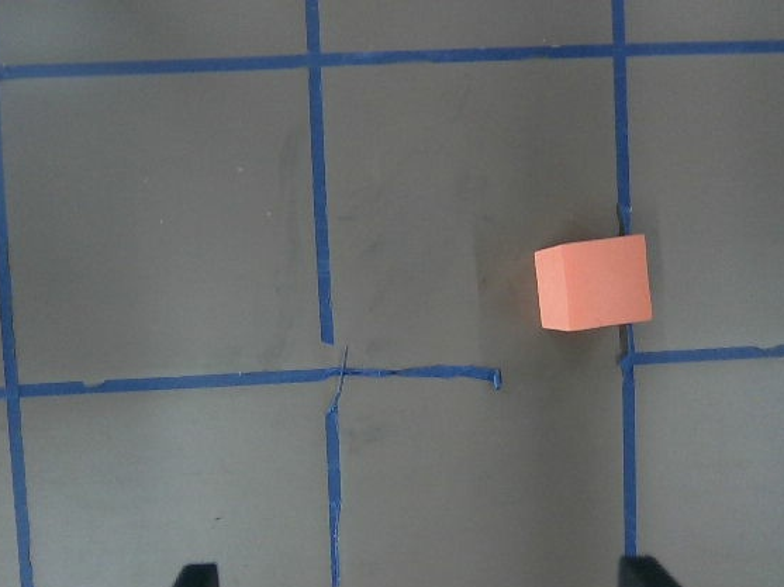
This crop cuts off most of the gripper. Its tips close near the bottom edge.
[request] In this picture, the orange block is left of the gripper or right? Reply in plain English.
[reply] My answer: right.
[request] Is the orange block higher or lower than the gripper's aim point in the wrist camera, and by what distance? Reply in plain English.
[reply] Moving 6.7 cm up aligns it.
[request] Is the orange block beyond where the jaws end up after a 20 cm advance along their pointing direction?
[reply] Yep.
